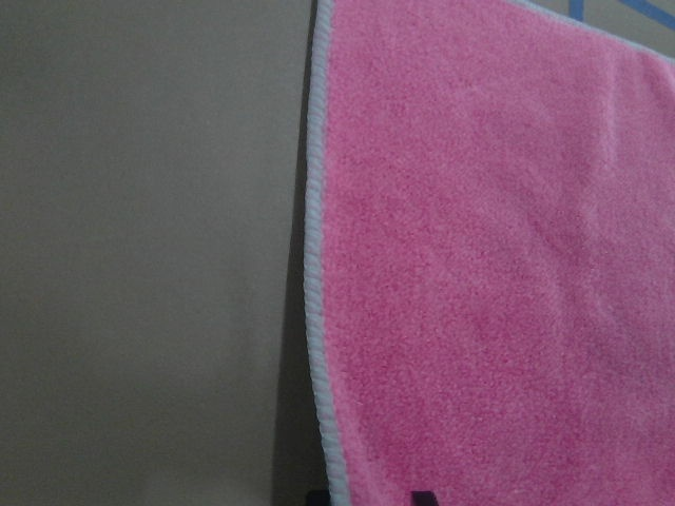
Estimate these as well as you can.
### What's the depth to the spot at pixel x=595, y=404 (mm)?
The depth is 214 millimeters.

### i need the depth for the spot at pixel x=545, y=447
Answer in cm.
It's roughly 20.2 centimeters from the lens.

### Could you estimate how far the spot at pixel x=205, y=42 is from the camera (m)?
0.181 meters.

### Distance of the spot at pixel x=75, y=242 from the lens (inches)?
Around 6.1 inches.

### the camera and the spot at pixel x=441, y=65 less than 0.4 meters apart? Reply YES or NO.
YES

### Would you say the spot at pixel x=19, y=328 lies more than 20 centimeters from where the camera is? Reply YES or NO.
NO

